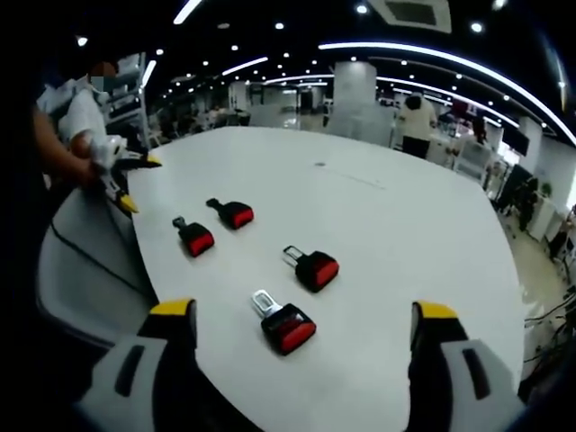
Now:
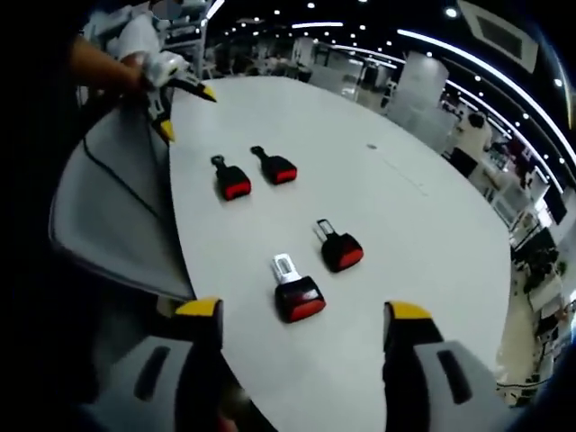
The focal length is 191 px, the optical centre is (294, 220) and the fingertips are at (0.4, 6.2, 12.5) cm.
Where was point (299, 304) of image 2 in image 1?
[289, 333]
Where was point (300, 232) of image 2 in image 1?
[270, 265]
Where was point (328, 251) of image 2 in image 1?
[303, 274]
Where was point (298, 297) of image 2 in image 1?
[285, 326]
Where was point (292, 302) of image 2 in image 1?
[280, 333]
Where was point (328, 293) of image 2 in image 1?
[314, 315]
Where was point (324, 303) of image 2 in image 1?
[314, 325]
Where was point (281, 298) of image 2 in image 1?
[269, 331]
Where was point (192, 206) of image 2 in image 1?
[164, 269]
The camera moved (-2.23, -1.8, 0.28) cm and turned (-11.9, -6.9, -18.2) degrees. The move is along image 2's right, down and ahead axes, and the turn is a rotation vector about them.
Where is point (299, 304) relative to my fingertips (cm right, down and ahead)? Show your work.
Match in image 1: (289, 333)
Lens distortion: too large to triangulate
Estimated depth ≈ 19.9 cm
Right of the camera ≈ 0.6 cm
Down from the camera ≈ 9.5 cm
From the fingertips = (right, down, depth) − fingertips = (0.6, 9.5, 19.9) − (0.4, 6.2, 12.5) = (0.2, 3.3, 7.4) cm
Between the fingers? no
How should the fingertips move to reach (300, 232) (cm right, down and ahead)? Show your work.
Match in image 1: (270, 265)
Lens distortion: too large to triangulate
Estimated depth ≈ 29.9 cm
Right of the camera = (x − centre x) × depth / focal length = (300 − 294) × 29.9 / 191 = 0.9 cm
Down from the camera = (y − centre y) × depth / focal length = (232 − 220) × 29.9 / 191 = 1.9 cm
From the fingertips = (right, down, depth) − fingertips = (0.9, 1.9, 29.9) − (0.4, 6.2, 12.5) = (0.5, -4.3, 17.4) cm
Between the fingers? no
